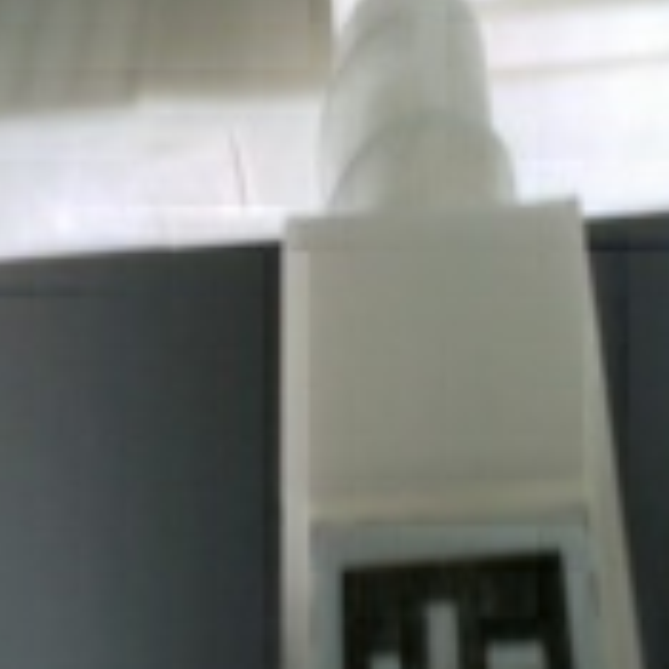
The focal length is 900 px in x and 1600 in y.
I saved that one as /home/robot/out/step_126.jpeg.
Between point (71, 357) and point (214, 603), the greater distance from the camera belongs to point (214, 603).
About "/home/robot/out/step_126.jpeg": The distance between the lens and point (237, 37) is 6.6 inches.
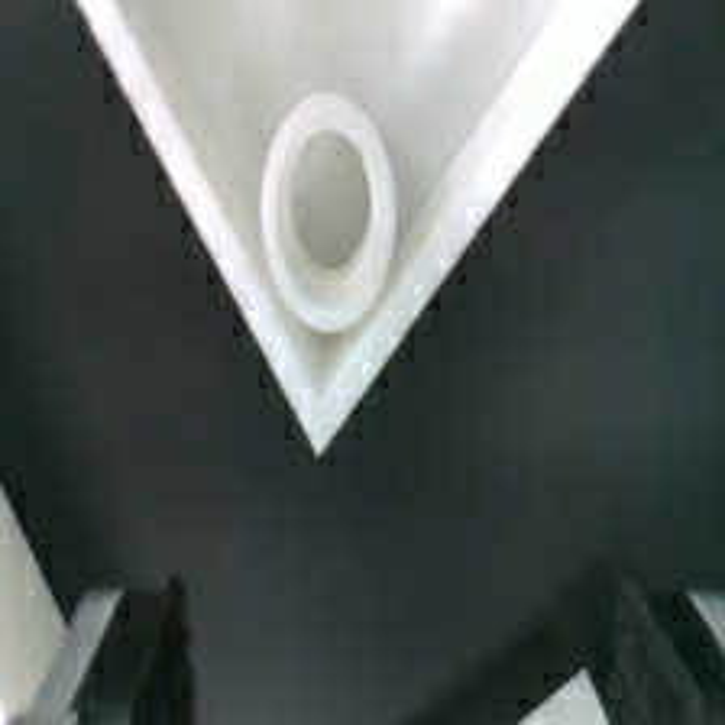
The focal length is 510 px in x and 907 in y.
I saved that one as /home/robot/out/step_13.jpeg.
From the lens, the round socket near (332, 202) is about 5.9 inches away.
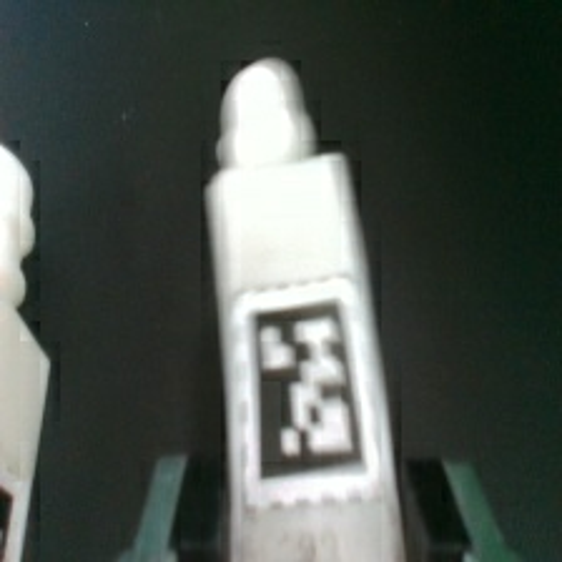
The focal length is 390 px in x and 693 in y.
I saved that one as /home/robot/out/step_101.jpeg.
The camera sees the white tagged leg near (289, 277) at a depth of 3.6 inches.
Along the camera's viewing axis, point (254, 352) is 3.4 inches out.
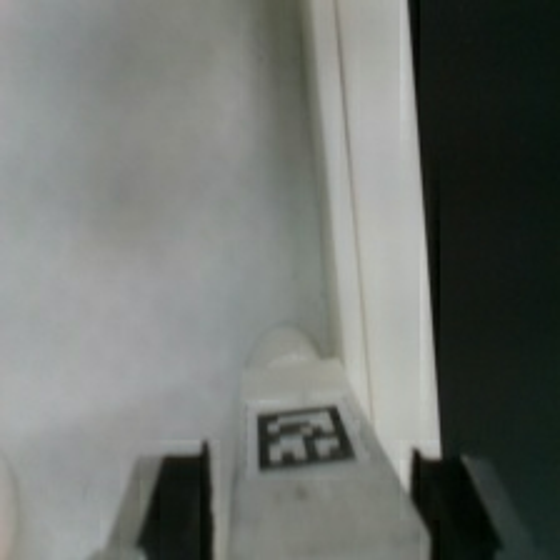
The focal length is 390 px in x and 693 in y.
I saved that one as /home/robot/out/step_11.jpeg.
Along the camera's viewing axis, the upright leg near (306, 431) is 3.6 inches out.
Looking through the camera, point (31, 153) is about 5.3 inches away.
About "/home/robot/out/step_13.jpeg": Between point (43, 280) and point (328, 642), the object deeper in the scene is point (328, 642).
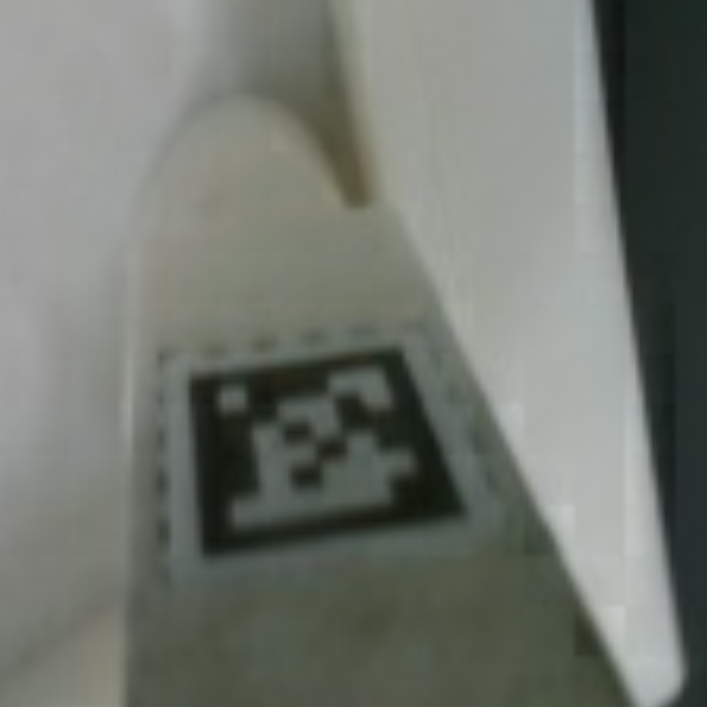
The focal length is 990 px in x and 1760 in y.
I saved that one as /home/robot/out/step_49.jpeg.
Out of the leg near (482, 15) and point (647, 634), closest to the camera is the leg near (482, 15).
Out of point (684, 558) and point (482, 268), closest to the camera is point (482, 268).
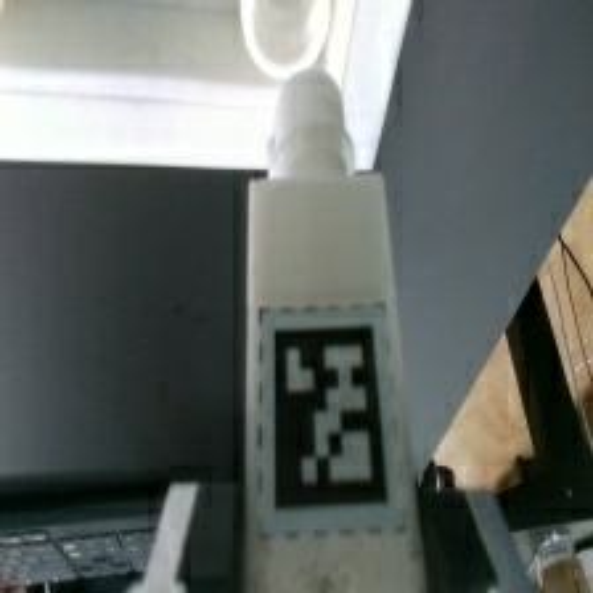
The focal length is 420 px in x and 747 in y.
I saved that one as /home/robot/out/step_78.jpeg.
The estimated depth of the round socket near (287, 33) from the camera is 6.4 inches.
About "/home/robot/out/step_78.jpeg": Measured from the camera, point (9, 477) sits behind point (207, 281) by 4.2 inches.
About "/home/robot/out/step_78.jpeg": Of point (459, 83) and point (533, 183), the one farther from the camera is point (533, 183).
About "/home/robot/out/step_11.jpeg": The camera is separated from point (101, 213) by 5.4 inches.
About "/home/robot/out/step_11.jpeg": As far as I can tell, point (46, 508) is 5.6 inches from the camera.
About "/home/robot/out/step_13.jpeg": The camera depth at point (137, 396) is 6.1 inches.
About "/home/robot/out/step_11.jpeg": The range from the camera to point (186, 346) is 5.6 inches.
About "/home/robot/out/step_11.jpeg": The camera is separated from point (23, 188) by 5.3 inches.
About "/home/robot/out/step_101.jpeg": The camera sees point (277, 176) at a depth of 3.9 inches.
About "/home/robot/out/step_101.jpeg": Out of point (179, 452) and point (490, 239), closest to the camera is point (179, 452).
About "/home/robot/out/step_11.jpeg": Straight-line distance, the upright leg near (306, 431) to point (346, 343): 1.4 inches.
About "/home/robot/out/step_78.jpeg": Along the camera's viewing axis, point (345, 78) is 6.7 inches out.
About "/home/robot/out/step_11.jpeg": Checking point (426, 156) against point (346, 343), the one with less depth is point (346, 343).
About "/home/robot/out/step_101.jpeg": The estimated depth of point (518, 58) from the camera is 5.8 inches.
